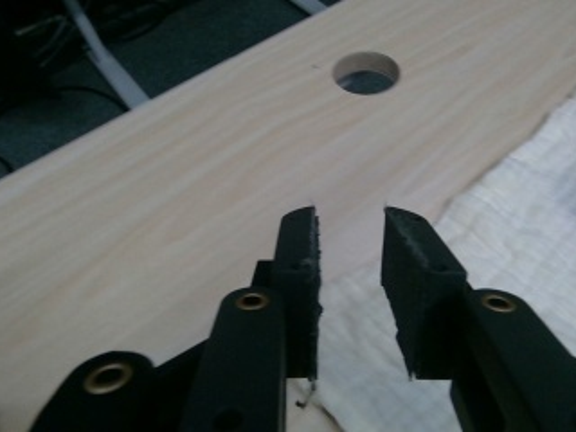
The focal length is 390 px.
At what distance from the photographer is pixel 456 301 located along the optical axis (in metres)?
0.074

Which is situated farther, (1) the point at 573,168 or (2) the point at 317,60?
(2) the point at 317,60

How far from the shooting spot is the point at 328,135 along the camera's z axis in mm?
254

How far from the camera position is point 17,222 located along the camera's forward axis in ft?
0.803

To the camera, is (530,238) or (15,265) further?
(15,265)

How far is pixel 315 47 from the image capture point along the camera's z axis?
12.03 inches

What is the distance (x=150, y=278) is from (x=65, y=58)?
1587 millimetres

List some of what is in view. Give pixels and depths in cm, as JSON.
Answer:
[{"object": "cloth", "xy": [567, 224], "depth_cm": 20.2}]

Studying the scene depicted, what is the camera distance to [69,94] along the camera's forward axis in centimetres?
141.2

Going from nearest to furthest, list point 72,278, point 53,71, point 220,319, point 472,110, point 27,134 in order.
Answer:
point 220,319
point 72,278
point 472,110
point 27,134
point 53,71

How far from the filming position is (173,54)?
57.38 inches

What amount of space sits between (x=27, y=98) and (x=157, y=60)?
0.430 meters

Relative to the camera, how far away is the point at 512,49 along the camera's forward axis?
11.04 inches

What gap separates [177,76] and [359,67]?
1.231 meters

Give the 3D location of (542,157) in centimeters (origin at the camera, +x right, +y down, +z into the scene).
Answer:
(15.6, -3.6, 22.7)

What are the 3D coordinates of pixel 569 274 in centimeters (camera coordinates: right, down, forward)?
(14.3, 3.0, 18.7)

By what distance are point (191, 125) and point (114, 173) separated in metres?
0.059

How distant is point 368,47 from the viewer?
29.9 centimetres
